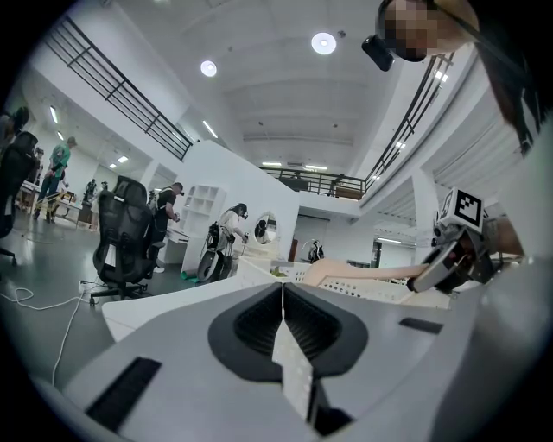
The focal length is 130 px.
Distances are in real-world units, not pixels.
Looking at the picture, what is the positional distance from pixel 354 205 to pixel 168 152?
18.826 feet

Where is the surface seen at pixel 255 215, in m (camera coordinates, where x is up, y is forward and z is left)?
(0.088, 2.548, 0.447)

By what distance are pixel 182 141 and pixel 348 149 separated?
677.6cm

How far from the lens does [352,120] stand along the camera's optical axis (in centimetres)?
372.3

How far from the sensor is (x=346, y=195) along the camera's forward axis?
12.908ft

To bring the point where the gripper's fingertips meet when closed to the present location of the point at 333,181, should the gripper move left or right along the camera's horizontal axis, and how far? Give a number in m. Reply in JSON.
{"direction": "right", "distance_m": 1.972}

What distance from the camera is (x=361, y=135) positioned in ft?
13.09

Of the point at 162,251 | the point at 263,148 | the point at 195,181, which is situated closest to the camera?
the point at 162,251

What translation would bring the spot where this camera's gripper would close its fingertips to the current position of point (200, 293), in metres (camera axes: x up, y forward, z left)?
(-0.229, 0.309, 0.304)

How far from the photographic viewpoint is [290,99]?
144.38 inches

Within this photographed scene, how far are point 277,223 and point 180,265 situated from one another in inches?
90.69

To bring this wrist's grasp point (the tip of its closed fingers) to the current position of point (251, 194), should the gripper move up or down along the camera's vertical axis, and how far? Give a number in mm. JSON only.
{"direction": "up", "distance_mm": 587}

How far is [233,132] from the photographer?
5.32 meters

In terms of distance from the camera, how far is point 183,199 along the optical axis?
2.74 m

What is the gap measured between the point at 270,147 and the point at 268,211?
5189 mm

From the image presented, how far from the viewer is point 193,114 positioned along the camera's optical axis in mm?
3663

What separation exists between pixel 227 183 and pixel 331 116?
447.7cm

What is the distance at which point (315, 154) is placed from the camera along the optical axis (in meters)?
6.06

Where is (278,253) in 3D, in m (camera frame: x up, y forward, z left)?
(-0.593, 2.247, -0.013)

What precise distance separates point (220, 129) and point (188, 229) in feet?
15.16

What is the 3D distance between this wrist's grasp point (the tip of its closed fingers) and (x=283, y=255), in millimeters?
2241

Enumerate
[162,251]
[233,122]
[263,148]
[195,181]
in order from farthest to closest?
[263,148]
[233,122]
[195,181]
[162,251]

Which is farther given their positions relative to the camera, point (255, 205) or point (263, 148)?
point (263, 148)

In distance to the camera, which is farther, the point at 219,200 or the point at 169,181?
the point at 169,181

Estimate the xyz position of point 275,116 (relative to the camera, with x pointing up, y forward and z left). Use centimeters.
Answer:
(423.3, 452.6, 11.2)

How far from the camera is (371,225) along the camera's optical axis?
457.9 centimetres

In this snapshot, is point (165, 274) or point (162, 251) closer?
point (165, 274)
